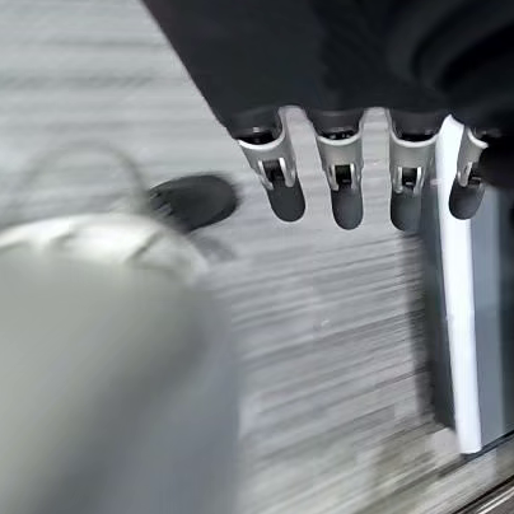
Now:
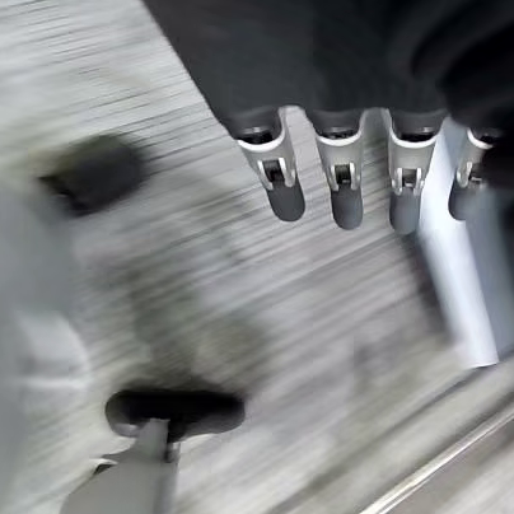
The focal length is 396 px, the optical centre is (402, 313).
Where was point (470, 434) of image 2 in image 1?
out of view
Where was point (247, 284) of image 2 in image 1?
[279, 341]
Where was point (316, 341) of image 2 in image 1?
[321, 404]
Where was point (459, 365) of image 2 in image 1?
[439, 452]
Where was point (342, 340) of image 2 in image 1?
[344, 407]
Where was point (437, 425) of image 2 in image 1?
[409, 511]
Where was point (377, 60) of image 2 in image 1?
on the gripper
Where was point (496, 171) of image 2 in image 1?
on the gripper
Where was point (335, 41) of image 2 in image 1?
on the gripper
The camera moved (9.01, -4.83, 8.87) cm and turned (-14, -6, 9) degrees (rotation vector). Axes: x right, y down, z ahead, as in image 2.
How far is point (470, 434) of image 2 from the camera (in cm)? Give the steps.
Match in image 1: out of view, so can't triangulate
Depth by eye: about 96.6 cm
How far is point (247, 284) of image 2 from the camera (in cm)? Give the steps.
Match in image 1: (279, 341)
Lens distortion: small
Corrected for the turn = (279, 341) rotated by (14, 6, -9) degrees = (321, 260)
Shift in x = 321 - 247 = 74 px
Pixels from centre = 321 - 402 = -81 px
Depth = (focal length * move right - pixels from centre * move ahead) / shift = (396 * 9.01 - (-81) * 8.87) / 74 = (3567.96 - (-718.47)) / 74 = 4286.43 / 74 = 57.9 cm
